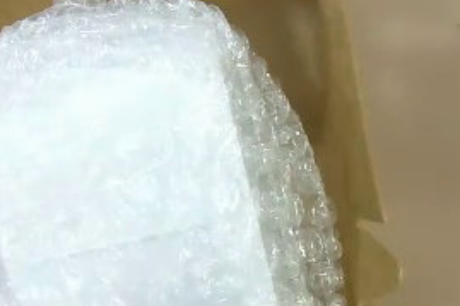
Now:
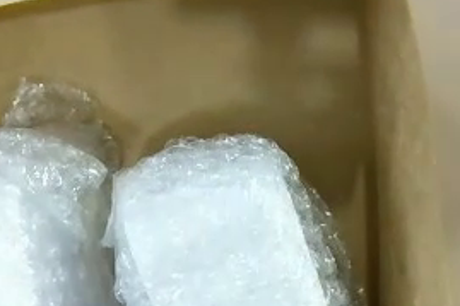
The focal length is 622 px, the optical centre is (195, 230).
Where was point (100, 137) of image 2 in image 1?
hidden
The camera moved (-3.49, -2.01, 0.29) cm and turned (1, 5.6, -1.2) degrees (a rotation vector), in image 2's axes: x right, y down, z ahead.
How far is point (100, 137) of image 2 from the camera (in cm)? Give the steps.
Match in image 1: hidden, so can't triangulate
Depth by eye: about 24.4 cm
